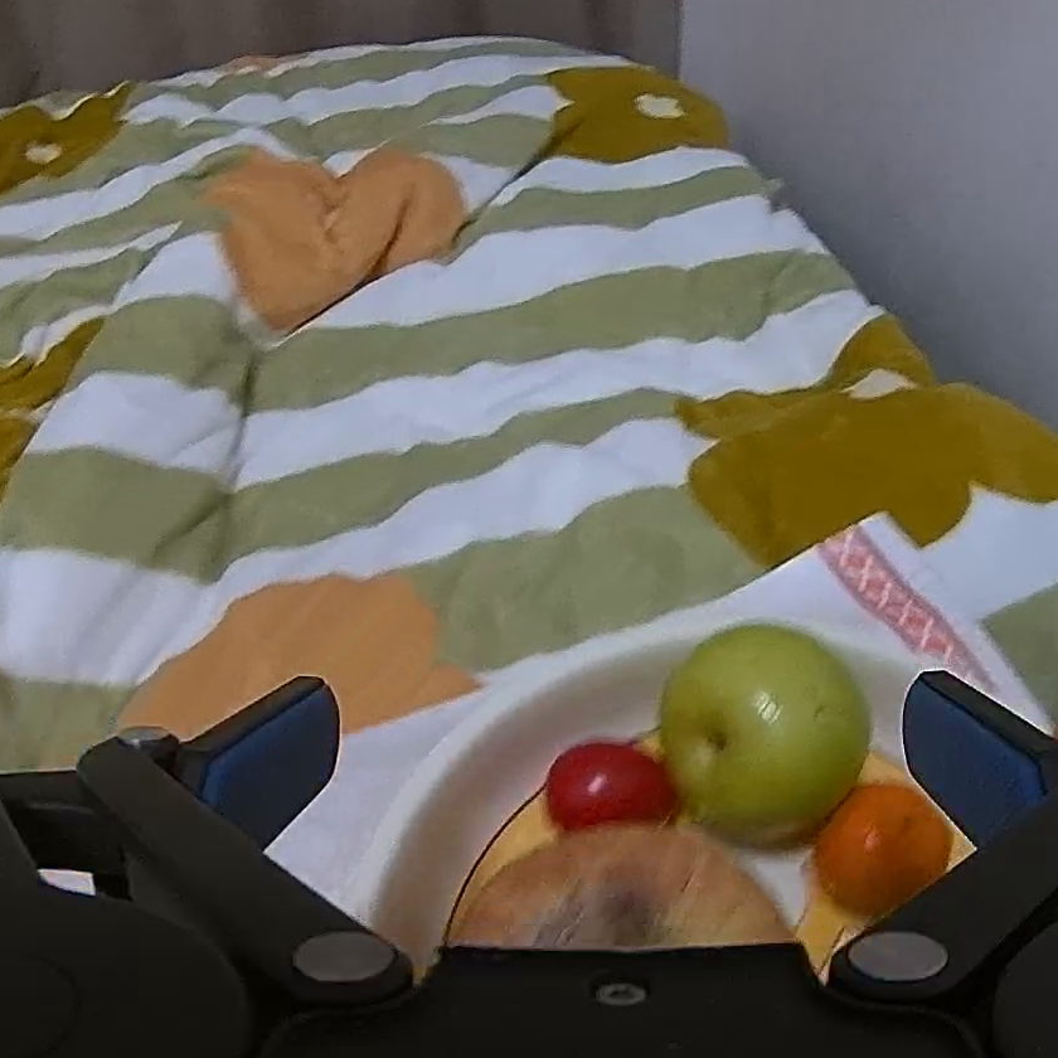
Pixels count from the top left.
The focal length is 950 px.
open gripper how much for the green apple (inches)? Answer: around 2.1in
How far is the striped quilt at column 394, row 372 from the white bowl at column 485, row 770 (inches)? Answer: around 18.5in
